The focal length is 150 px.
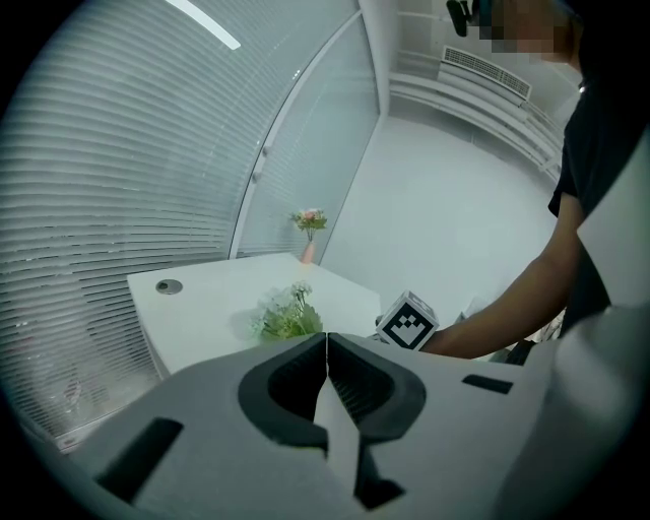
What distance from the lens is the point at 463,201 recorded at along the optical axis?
1.226 meters

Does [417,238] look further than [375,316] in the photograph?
Yes

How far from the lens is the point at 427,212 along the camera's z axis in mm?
1333

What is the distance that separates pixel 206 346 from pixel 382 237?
4.973 ft

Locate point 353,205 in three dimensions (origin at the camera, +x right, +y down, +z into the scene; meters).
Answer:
(0.286, -0.532, 1.482)

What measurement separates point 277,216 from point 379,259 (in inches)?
43.52

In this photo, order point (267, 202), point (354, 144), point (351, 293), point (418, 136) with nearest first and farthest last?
point (267, 202) → point (351, 293) → point (354, 144) → point (418, 136)

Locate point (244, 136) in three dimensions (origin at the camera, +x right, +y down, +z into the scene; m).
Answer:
(-0.270, -0.406, 0.395)

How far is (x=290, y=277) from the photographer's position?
24.58 inches

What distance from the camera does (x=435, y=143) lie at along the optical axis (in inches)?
49.12

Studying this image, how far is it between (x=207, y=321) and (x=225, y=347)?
76mm

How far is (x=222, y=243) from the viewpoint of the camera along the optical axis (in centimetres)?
52.3

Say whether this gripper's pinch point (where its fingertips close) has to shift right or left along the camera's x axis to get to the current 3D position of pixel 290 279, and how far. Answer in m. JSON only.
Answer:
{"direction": "left", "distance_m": 0.147}

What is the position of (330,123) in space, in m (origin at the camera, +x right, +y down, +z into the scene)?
(0.029, -0.783, 0.718)

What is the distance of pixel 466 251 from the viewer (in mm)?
1263

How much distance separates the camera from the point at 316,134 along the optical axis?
678 millimetres

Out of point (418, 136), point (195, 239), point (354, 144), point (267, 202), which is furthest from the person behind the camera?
point (418, 136)

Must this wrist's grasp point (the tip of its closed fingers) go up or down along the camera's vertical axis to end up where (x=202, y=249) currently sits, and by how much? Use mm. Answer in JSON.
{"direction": "up", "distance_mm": 85}

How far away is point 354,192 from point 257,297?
1.397 m

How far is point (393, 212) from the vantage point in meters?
1.408

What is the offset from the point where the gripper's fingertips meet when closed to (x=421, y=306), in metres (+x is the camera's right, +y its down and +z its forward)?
(0.135, 0.018, 0.090)

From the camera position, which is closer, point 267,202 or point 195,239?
point 195,239

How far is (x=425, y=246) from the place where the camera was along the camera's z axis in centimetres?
136.9

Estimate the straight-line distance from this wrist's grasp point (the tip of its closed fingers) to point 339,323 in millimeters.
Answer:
370

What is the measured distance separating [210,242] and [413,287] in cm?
167.1

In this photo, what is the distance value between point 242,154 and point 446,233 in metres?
1.744

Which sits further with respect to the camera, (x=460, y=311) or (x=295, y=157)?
(x=460, y=311)
